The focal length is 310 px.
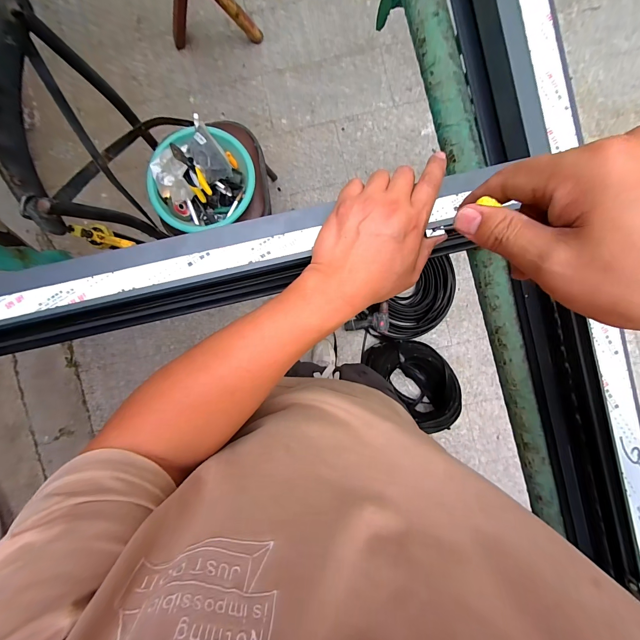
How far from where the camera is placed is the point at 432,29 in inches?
16.02

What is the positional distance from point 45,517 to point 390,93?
1854 millimetres

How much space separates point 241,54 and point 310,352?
1.458 metres

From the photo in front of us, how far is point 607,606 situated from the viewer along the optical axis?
0.185 m

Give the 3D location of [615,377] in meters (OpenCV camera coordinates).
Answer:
(0.323, 0.062, 0.337)

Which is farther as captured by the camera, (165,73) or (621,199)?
(165,73)

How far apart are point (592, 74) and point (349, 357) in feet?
5.963

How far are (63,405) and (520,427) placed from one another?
1784mm

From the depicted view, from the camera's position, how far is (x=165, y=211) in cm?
93.8

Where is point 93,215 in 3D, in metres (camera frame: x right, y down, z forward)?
(-0.532, -0.246, 0.727)

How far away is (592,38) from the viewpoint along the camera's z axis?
1525 millimetres

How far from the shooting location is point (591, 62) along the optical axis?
1.510m

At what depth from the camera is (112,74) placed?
59.42 inches

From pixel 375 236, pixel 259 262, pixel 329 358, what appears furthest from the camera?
pixel 329 358

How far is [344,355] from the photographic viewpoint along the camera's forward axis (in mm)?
1467

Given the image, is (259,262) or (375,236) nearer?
(375,236)

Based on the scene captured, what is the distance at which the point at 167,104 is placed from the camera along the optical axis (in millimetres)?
1437

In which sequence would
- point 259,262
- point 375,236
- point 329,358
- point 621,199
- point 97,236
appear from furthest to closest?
1. point 329,358
2. point 97,236
3. point 259,262
4. point 375,236
5. point 621,199

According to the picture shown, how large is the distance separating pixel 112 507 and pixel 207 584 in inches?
3.54

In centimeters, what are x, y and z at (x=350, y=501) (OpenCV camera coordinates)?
(2.6, 15.1, 25.7)

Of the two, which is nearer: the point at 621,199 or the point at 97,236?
the point at 621,199

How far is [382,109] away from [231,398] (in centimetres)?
167.5

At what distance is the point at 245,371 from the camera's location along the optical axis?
27.9cm
